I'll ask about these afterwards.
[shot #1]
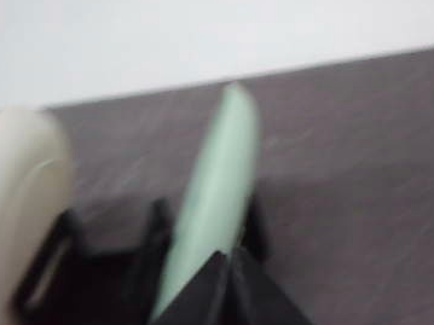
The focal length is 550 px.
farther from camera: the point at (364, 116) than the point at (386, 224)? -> yes
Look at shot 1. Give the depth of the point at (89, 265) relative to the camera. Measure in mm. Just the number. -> 516
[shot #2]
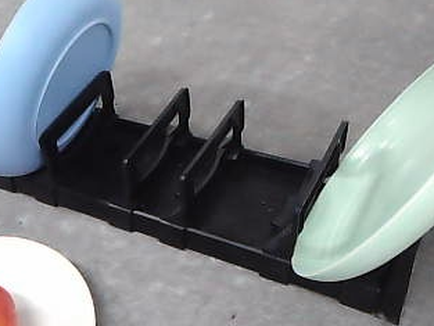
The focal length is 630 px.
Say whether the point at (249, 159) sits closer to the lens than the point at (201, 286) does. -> no
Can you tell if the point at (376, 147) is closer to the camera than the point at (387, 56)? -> yes
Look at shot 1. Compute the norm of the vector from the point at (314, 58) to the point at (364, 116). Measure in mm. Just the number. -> 173
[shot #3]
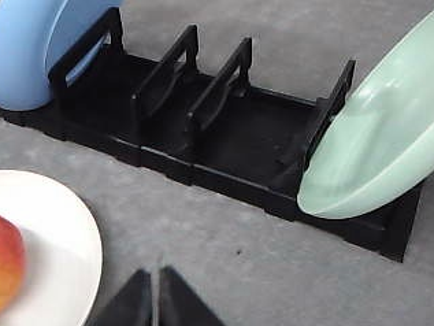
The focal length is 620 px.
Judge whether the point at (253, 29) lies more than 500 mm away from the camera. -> yes
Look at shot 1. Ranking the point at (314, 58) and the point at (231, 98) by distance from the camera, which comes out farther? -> point at (314, 58)
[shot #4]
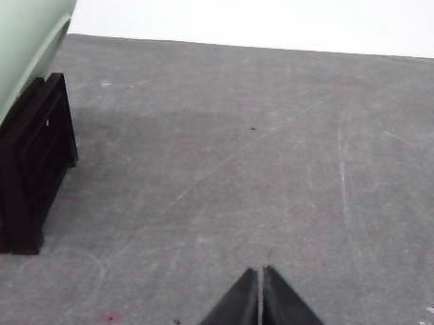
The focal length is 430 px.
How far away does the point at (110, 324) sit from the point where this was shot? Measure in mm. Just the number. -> 242
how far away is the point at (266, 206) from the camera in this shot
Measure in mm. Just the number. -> 338
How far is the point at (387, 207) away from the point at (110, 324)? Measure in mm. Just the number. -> 227
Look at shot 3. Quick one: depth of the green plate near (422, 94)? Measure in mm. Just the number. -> 475
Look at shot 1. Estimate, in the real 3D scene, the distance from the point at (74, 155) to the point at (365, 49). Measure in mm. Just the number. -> 415
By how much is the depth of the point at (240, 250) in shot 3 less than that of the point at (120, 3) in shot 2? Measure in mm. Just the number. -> 76
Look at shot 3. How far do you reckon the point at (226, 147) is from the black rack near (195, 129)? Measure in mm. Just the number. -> 61
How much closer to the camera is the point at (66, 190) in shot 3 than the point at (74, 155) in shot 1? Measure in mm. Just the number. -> 237
